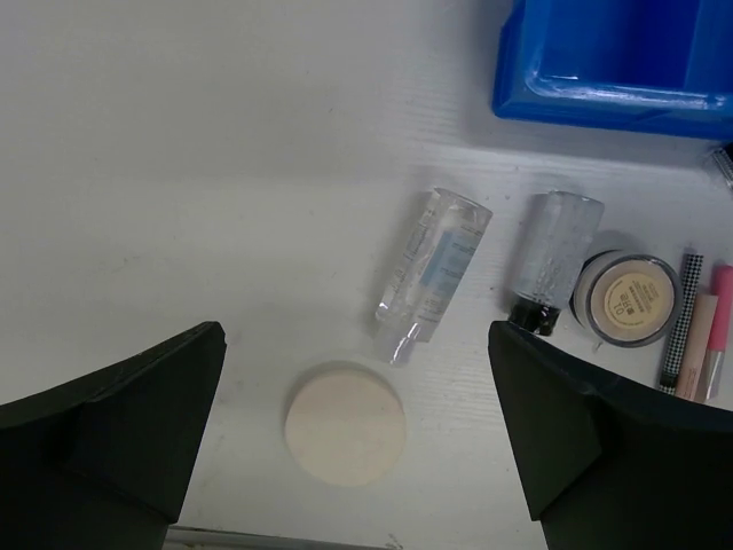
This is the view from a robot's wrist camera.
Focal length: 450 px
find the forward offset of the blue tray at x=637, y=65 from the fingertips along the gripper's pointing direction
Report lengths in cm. Close to 18.5 cm.
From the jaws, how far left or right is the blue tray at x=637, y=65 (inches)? I'd say 6.6 in to the right.
